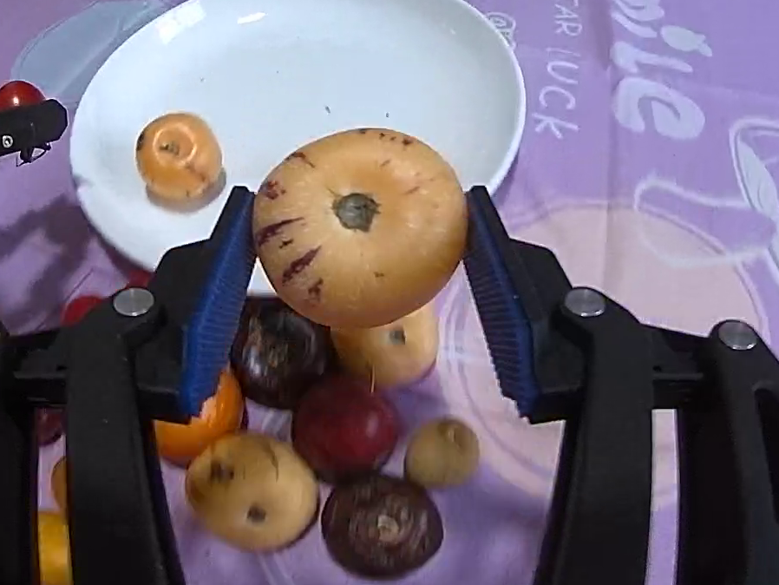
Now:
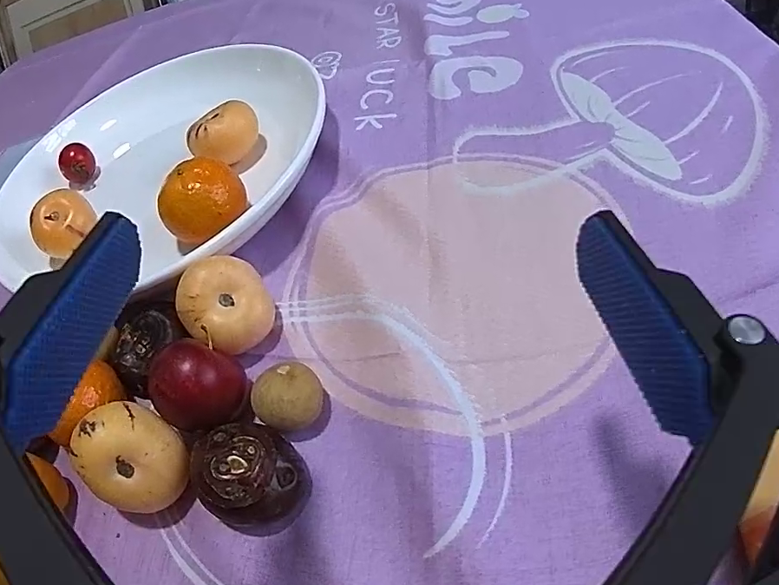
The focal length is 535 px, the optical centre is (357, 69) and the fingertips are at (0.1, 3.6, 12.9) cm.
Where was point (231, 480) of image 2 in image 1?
[377, 543]
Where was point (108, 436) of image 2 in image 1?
[247, 484]
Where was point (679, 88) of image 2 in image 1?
out of view
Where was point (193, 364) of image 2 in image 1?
[366, 424]
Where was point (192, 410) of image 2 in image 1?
[347, 466]
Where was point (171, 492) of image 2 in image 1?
[293, 533]
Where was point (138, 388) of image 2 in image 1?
[258, 398]
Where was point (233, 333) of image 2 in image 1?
[397, 373]
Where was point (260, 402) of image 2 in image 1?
[417, 462]
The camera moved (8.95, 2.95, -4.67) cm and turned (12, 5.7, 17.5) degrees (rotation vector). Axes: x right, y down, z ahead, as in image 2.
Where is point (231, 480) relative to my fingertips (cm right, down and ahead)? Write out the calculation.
Same point in image 1: (377, 543)
Lens distortion: too large to triangulate
Depth ≈ 13.8 cm
Right of the camera ≈ -4.3 cm
Down from the camera ≈ 14.0 cm
Offset = (right, down, depth) − fingertips = (-4.3, 14.0, 13.8) − (0.1, 3.6, 12.9) = (-4.4, 10.4, 0.9) cm
Between the fingers? no
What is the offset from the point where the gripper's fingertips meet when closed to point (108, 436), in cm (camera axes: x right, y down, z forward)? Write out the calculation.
Same point in image 1: (247, 484)
Lens distortion: too large to triangulate
Depth ≈ 14.1 cm
Right of the camera ≈ -8.9 cm
Down from the camera ≈ 13.0 cm
Offset = (right, down, depth) − fingertips = (-8.9, 13.0, 14.1) − (0.1, 3.6, 12.9) = (-9.0, 9.4, 1.2) cm
Between the fingers? no
